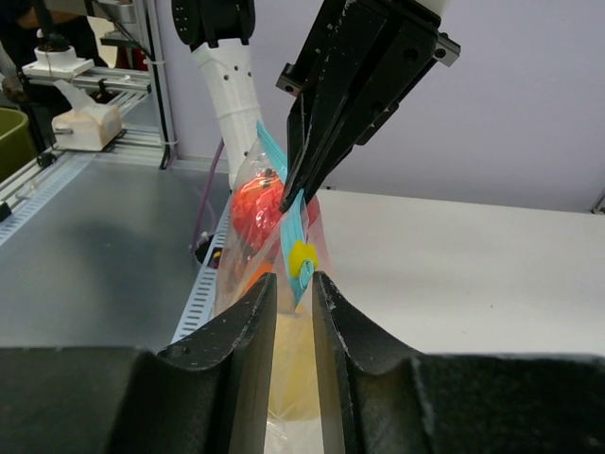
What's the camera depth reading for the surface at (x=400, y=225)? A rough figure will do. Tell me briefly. The surface at (x=400, y=225) sits 727 millimetres from the camera.
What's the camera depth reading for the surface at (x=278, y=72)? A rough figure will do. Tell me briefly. The surface at (x=278, y=72) sits 738 millimetres from the camera.
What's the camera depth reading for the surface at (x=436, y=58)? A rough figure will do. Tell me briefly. The surface at (x=436, y=58) sits 204 millimetres from the camera.
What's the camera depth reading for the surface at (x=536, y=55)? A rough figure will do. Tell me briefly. The surface at (x=536, y=55) sits 688 millimetres from the camera.
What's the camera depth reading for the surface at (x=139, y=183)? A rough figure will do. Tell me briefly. The surface at (x=139, y=183) sits 781 millimetres from the camera.
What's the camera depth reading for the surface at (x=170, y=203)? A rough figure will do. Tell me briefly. The surface at (x=170, y=203) sits 732 millimetres from the camera.
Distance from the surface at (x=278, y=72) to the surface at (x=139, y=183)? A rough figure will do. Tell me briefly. The straight-line distance between the surface at (x=139, y=183) and the surface at (x=278, y=72) is 370 millimetres.
